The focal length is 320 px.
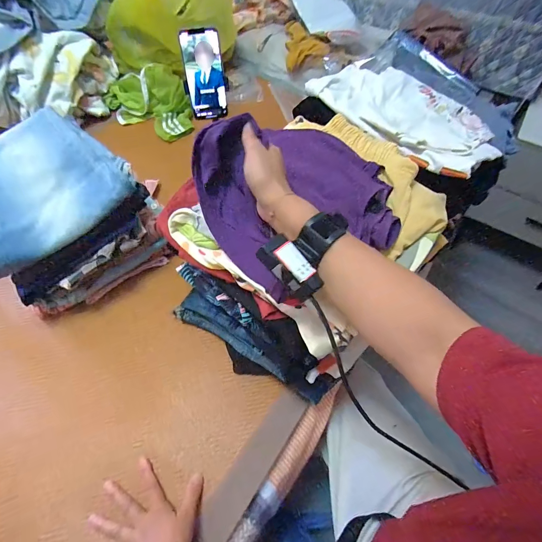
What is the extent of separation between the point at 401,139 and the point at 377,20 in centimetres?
94.6

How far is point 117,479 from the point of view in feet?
1.49

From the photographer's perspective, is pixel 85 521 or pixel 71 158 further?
pixel 71 158

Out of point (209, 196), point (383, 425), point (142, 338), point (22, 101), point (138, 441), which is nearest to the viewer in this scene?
point (209, 196)

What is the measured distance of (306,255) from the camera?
0.33 metres

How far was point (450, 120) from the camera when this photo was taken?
0.54 metres

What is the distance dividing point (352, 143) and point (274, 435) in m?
0.45

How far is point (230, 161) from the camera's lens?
40.0 centimetres

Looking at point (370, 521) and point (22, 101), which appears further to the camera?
point (22, 101)

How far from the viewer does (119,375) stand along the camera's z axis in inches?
21.89

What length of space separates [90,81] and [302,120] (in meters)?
0.73

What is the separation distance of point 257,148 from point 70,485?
52.9cm

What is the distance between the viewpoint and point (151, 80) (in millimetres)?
893

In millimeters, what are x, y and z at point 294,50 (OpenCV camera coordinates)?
(74, -705, 1021)

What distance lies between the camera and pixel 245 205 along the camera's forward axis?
413 mm

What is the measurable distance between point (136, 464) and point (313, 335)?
32.7 centimetres

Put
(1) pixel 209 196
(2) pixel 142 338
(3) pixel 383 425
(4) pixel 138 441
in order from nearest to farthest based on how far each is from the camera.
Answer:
(1) pixel 209 196 < (4) pixel 138 441 < (3) pixel 383 425 < (2) pixel 142 338

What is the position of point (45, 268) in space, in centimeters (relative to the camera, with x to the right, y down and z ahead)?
(-36.3, -0.4, 51.3)

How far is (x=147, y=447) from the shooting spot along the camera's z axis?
1.567 feet

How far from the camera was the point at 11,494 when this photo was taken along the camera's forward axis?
0.45 metres

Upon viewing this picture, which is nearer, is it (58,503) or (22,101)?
(58,503)

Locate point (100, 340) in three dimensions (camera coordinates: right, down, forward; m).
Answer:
(-0.316, 0.129, 0.593)

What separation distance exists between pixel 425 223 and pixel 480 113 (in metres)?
0.44
